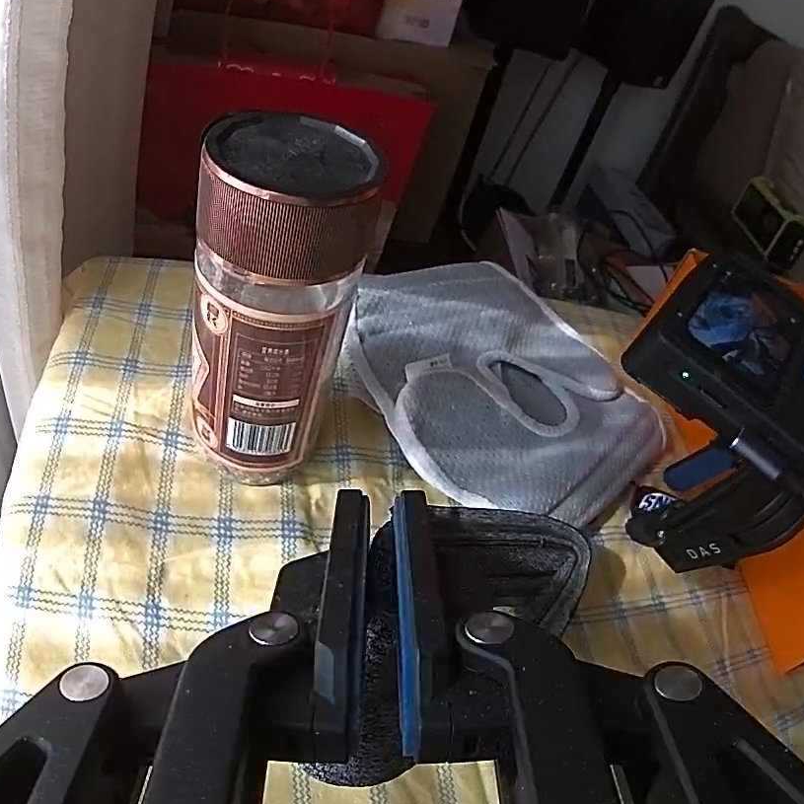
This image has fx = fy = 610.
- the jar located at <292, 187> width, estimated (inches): 2.2
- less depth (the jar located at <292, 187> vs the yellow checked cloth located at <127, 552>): jar
